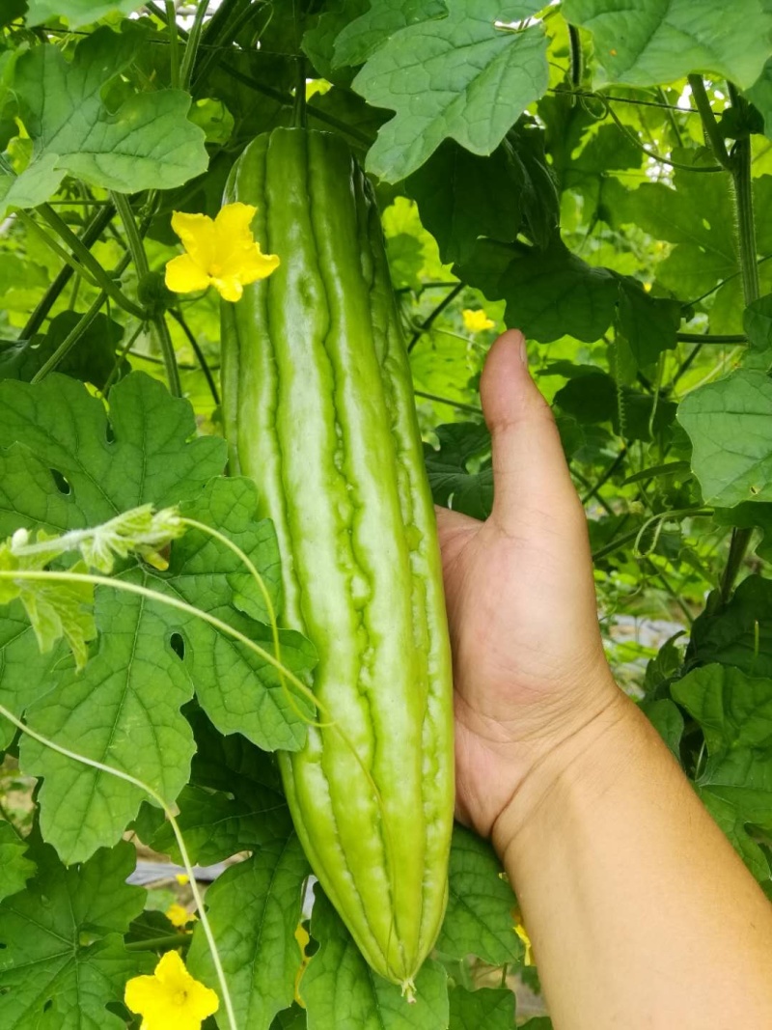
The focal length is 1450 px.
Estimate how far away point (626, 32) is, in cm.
38.0
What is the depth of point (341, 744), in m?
0.444
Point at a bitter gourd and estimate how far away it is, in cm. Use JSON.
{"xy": [345, 542], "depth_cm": 45.4}
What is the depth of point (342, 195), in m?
0.481
